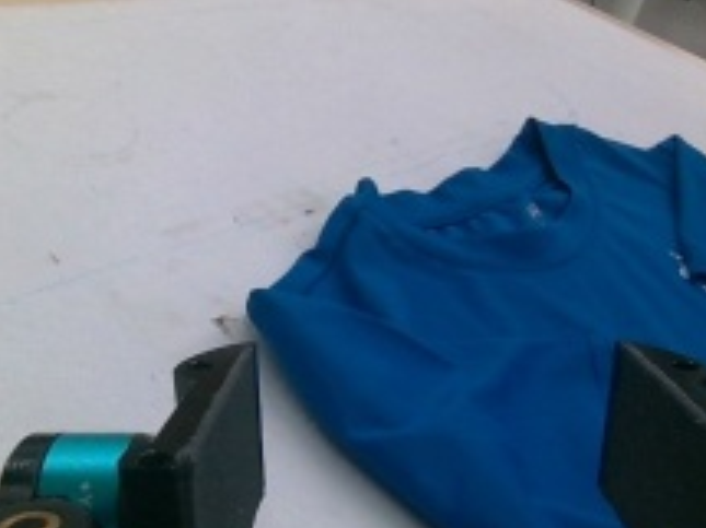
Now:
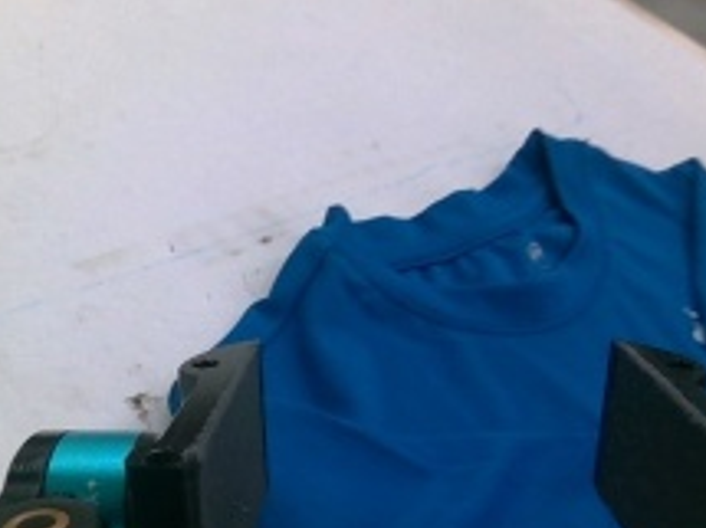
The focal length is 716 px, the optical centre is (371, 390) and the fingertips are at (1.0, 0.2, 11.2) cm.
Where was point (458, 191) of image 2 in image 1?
[466, 168]
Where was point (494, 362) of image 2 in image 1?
[502, 290]
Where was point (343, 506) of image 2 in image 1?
[384, 376]
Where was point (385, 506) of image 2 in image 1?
[418, 381]
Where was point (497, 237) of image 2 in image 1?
[501, 202]
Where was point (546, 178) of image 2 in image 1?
[542, 157]
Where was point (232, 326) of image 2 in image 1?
[286, 270]
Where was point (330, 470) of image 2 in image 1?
[372, 354]
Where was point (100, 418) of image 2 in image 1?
[191, 335]
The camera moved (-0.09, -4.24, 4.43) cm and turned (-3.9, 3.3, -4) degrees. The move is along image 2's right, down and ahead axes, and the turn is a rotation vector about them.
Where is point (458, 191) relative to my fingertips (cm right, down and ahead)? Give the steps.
In image 1: (466, 168)
Lens distortion: small
Corrected for the turn = (466, 168) rotated by (3.9, -3.3, 4) degrees = (443, 121)
Shift in y = 121 - 191 = -70 px
Pixels from centre = 121 - 390 = -269 px
Depth = (focal length · move down - pixels from centre · move ahead) / shift = (716 · (-4.24) - (-269) · 4.43) / (-70) = (-3035.84 - (-1191.67)) / (-70) = -1844.17 / (-70) = 26.3 cm
Right of the camera = (x - centre x) · depth / focal length = (458 - 371) · 26.3 / 716 = 3.2 cm
Down from the camera = (y - centre y) · depth / focal length = (191 - 390) · 26.3 / 716 = -7.3 cm
From the fingertips = (right, down, depth) - fingertips = (3.2, -7.3, 26.3) - (1.0, 0.2, 11.2) = (2.2, -7.5, 15.1) cm
Would the fingertips close on that exact spot? no
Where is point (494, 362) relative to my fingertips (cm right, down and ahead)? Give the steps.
In image 1: (502, 290)
Lens distortion: small
Corrected for the turn = (502, 290) rotated by (3.9, -3.3, 4) degrees = (469, 249)
Shift in y = 249 - 362 = -113 px
Pixels from centre = 249 - 390 = -141 px
Depth = (focal length · move down - pixels from centre · move ahead) / shift = (716 · (-4.24) - (-141) · 4.43) / (-113) = (-3035.84 - (-624.63)) / (-113) = -2411.21 / (-113) = 21.3 cm
Right of the camera = (x - centre x) · depth / focal length = (494 - 371) · 21.3 / 716 = 3.7 cm
Down from the camera = (y - centre y) · depth / focal length = (362 - 390) · 21.3 / 716 = -0.8 cm
From the fingertips = (right, down, depth) - fingertips = (3.7, -0.8, 21.3) - (1.0, 0.2, 11.2) = (2.7, -1.0, 10.1) cm
Would the fingertips close on that exact spot? no
